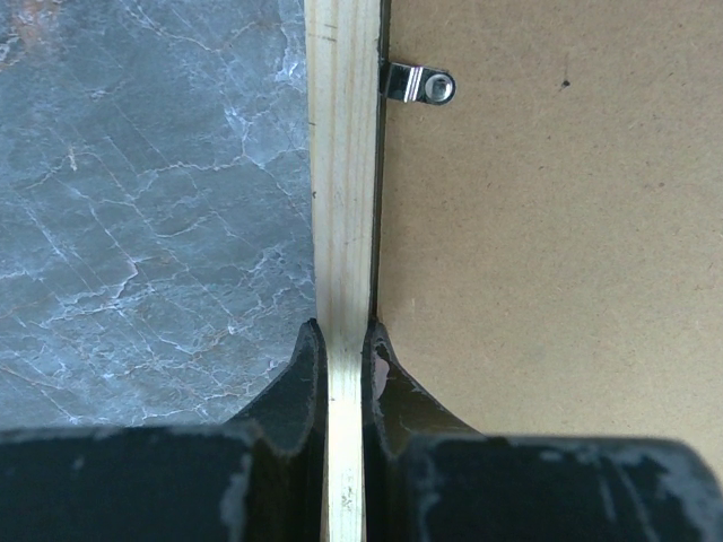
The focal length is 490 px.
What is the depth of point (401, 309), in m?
0.15
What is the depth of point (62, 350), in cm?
18.7
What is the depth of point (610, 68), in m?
0.11
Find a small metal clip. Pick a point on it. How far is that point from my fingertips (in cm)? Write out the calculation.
Where the fingertips would meet: at (348, 334), depth ≈ 14.9 cm
Small metal clip: at (411, 84), depth ≈ 11.2 cm
Ahead = object depth - fingertip depth = 11.2 - 14.9 = -3.7 cm
Right of the fingertips ≈ 1.5 cm
Down from the fingertips ≈ -6.2 cm
Straight-line distance = sqrt(ahead^2 + right^2 + down^2) = sqrt((-3.7)^2 + 1.5^2 + (-6.2)^2) = 7.4 cm
